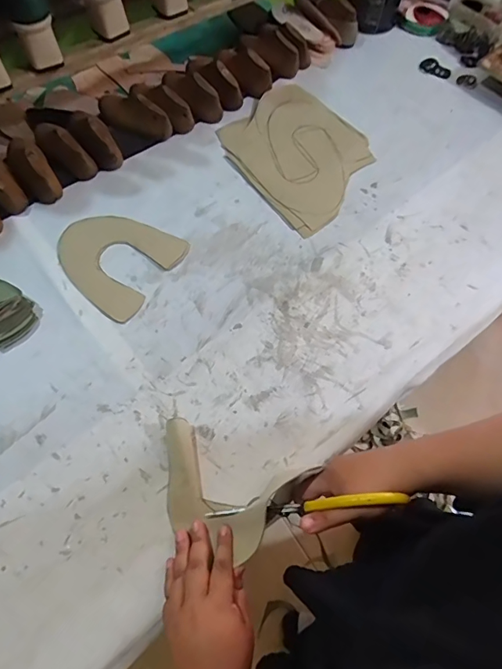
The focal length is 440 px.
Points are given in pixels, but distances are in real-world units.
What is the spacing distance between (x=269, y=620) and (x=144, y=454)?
0.833m

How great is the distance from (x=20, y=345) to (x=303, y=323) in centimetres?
37.7

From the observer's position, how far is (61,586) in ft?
1.496

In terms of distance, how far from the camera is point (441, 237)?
2.206 feet

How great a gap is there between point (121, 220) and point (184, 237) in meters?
0.102

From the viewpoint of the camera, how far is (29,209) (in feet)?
2.199

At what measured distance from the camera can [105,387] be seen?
1.811ft

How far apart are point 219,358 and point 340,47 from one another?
680 millimetres

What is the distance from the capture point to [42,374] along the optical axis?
0.557 meters

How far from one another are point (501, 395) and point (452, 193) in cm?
92.4

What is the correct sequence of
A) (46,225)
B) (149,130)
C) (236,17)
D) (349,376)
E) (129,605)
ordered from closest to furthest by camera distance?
(129,605) < (349,376) < (46,225) < (149,130) < (236,17)

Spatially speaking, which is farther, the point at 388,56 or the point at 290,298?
the point at 388,56

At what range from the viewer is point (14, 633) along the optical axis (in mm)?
437

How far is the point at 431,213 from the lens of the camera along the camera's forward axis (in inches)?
27.06

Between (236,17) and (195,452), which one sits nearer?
(195,452)

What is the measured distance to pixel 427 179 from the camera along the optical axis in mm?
711

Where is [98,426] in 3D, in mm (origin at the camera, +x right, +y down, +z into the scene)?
(-185, 112, 530)

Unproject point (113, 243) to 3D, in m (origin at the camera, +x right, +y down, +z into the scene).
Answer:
(-0.203, -0.135, 0.644)

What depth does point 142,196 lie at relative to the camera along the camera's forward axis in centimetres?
67.7

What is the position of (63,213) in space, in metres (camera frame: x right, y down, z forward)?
(-0.287, -0.184, 0.668)

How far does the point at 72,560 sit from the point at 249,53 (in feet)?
2.636

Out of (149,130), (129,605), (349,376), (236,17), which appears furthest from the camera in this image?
(236,17)

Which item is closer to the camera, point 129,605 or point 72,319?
point 129,605
